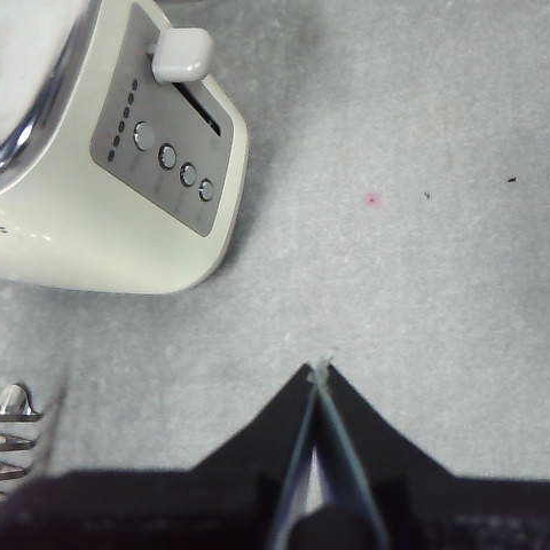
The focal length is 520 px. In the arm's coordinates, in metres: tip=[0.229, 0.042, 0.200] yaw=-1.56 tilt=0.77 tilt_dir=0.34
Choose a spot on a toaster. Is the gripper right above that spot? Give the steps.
Toaster: pixel (87, 172)
Where the gripper would land: (416, 422)
Gap right in the image ~ -0.118 m
Gap up in the image ~ 0.096 m
Image right, in the arm's axes = (cos(yaw), sin(yaw)) = (cos(-1.56), sin(-1.56)) = (0.011, -1.000)
Image up, in the arm's axes = (-sin(yaw), cos(yaw)) = (1.000, 0.011)
Move = gap right * image right + gap up * image up = -0.118 * (0.011, -1.000) + 0.096 * (1.000, 0.011) = (0.095, 0.119) m
Goal = tip + move = (0.229, 0.042) + (0.095, 0.119) = (0.324, 0.161) m
Length of the move = sqrt(0.095**2 + 0.119**2) = 0.152 m
Lined up (within 0.02 m)? 0.152 >= 0.02, so no
